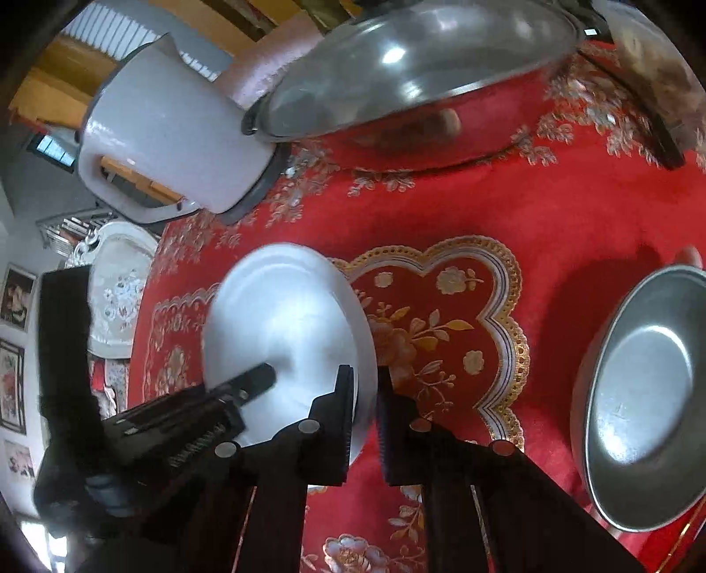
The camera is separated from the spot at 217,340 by 0.16 m.
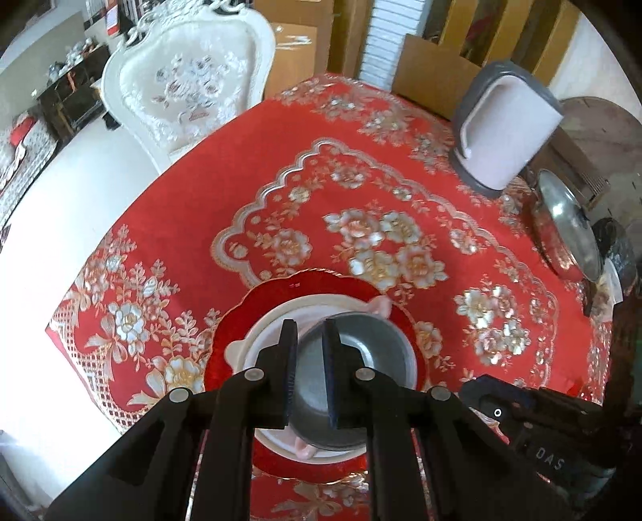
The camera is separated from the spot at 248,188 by 0.33 m.
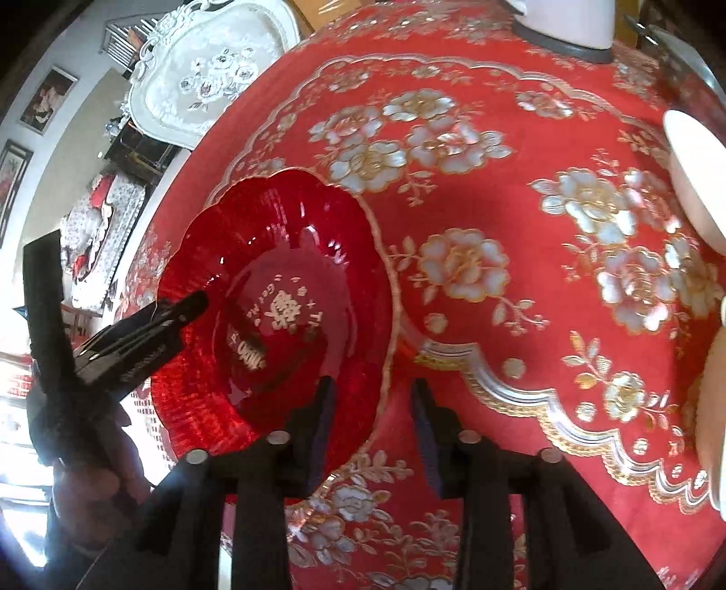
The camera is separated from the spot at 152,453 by 0.22 m.
